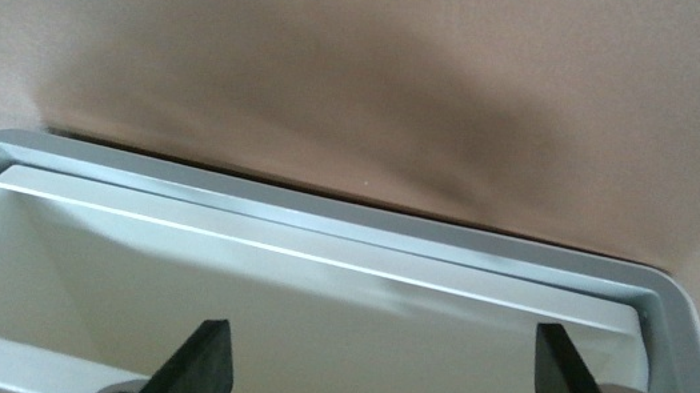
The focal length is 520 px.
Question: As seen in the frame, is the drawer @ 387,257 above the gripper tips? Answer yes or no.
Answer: yes

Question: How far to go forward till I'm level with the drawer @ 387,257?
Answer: 2.9 cm

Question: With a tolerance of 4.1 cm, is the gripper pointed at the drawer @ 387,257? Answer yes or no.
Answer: yes

